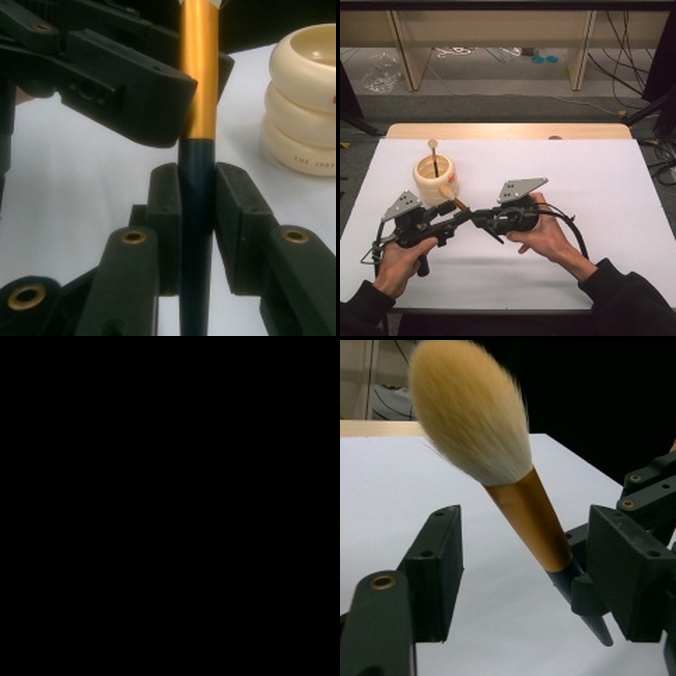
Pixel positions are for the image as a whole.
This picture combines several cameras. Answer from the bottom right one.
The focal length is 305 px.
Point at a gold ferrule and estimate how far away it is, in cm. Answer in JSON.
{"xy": [533, 527], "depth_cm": 9.3}
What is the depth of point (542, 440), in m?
0.632
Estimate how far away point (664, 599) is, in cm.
7.1
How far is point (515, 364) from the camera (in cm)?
136.0
